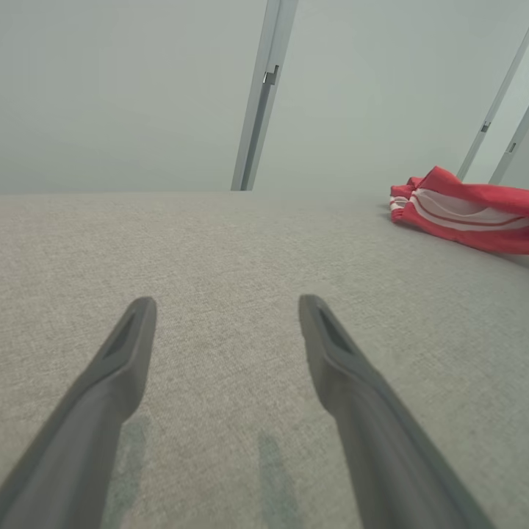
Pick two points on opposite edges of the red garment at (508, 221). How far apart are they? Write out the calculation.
True span ≈ 6.2 cm
Opposite edges: (502, 252), (515, 189)
Span in the image = √((515 − 502)² + (252 − 189)²) = 64 px
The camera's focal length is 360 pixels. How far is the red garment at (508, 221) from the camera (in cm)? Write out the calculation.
Depth = focal length × true span ÷ span in the image = 360 × 6.2 ÷ 64 = 34.9 cm
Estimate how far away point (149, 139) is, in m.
0.608
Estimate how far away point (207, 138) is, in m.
0.666
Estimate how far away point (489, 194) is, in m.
0.342
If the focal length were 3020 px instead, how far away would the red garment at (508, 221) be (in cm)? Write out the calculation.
Depth = focal length × true span ÷ span in the image = 3020 × 6.2 ÷ 64 = 292.6 cm
